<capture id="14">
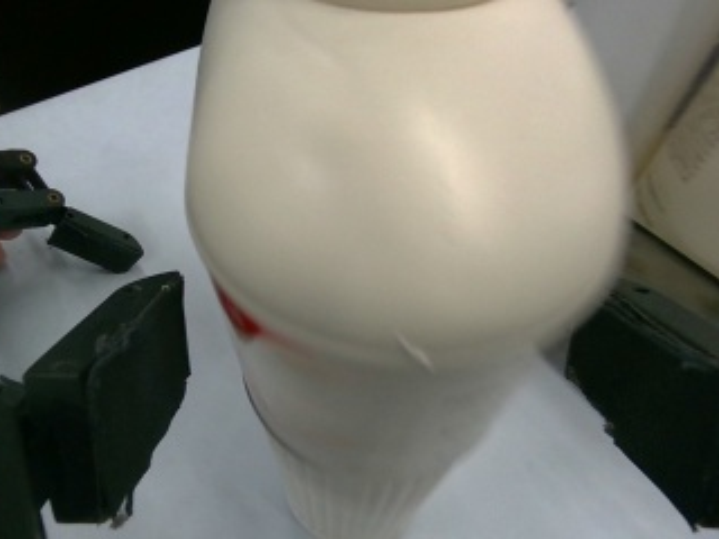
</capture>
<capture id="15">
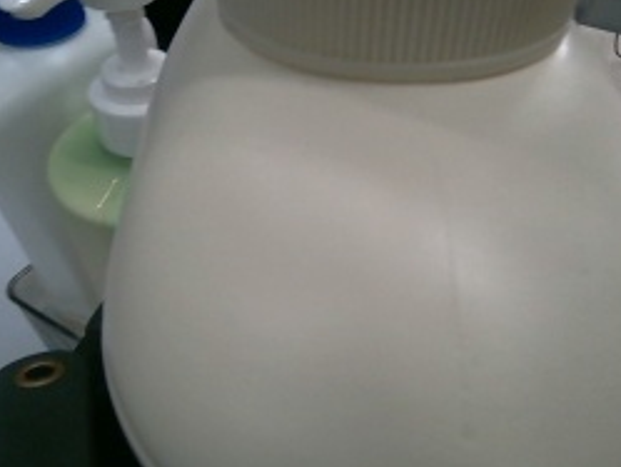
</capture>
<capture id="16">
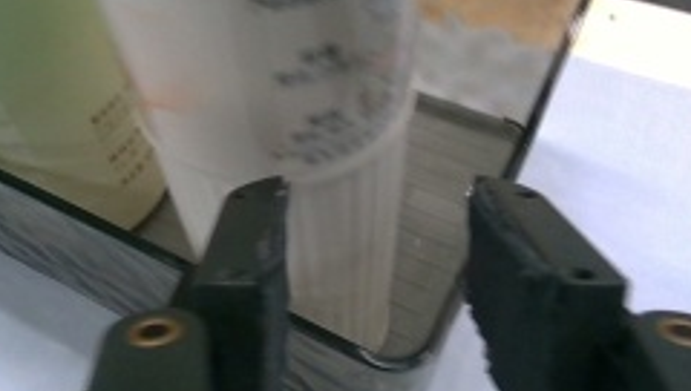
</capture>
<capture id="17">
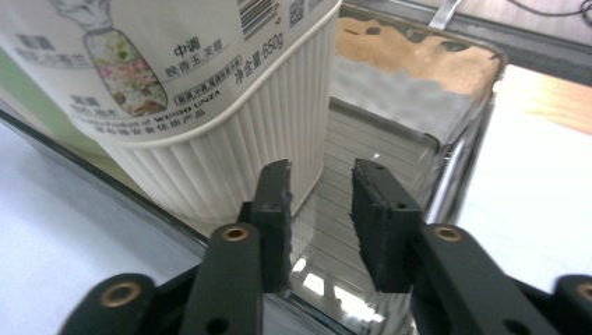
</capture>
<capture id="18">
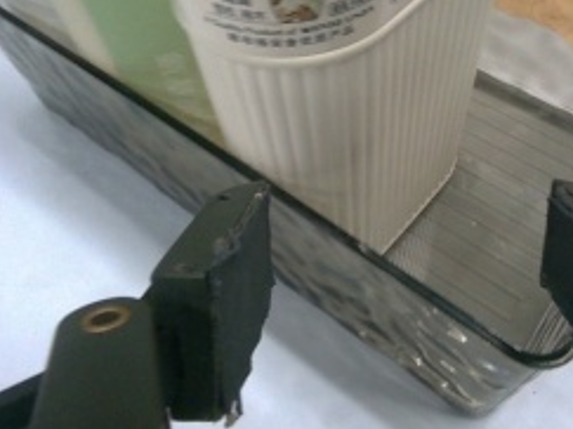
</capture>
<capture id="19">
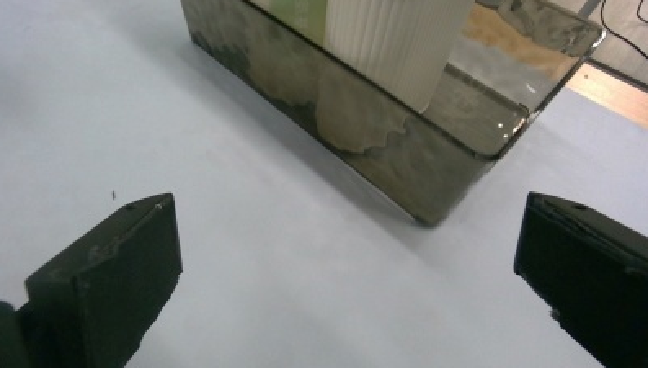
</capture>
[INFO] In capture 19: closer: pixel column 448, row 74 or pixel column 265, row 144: Pixel column 265, row 144
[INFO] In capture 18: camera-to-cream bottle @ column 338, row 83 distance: 10.9cm
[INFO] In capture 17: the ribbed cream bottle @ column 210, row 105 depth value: 7.0cm
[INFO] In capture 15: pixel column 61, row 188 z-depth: 18.5cm
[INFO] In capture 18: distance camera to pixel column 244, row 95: 11.7cm
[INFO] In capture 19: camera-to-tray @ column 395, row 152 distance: 19.7cm
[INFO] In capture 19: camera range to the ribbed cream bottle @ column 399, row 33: 16.8cm
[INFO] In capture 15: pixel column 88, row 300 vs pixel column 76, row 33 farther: Pixel column 88, row 300
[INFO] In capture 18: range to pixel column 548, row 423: 16.6cm
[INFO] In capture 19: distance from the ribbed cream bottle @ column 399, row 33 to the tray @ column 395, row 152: 6.2cm
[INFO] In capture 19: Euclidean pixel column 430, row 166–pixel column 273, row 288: 10.8cm
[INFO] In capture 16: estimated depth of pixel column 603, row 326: 7.4cm
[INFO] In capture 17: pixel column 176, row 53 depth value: 5.6cm
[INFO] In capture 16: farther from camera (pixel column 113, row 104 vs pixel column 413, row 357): Pixel column 113, row 104
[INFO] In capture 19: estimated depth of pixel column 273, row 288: 19.8cm
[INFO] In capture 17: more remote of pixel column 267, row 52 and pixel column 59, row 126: Pixel column 59, row 126
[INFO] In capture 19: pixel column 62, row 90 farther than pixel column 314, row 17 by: 5.7cm
